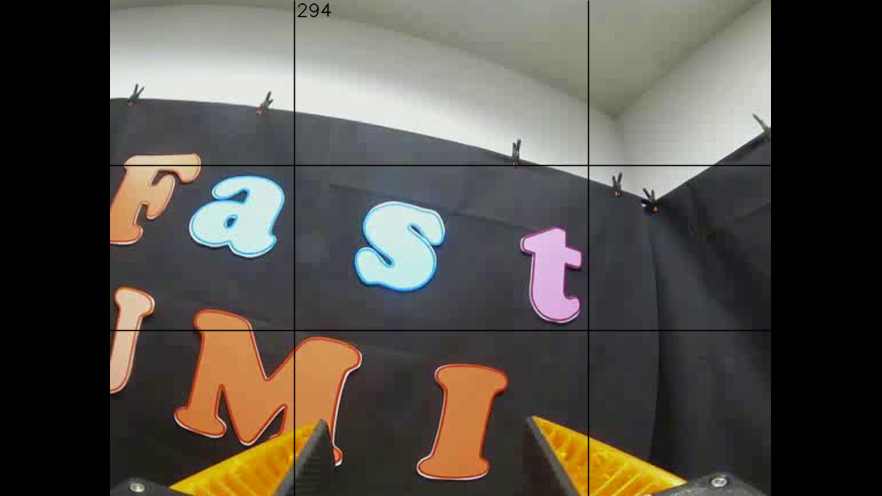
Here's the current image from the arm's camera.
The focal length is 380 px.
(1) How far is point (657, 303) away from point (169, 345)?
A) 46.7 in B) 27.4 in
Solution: A) 46.7 in
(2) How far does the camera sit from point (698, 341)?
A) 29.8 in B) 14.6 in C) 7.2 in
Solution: A) 29.8 in
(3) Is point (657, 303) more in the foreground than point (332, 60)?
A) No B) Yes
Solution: B) Yes
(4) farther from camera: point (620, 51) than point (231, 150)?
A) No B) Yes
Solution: B) Yes
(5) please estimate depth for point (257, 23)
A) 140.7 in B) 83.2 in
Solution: B) 83.2 in
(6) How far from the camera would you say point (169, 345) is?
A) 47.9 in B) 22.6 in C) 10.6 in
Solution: B) 22.6 in
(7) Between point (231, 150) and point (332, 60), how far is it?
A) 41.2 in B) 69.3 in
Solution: B) 69.3 in
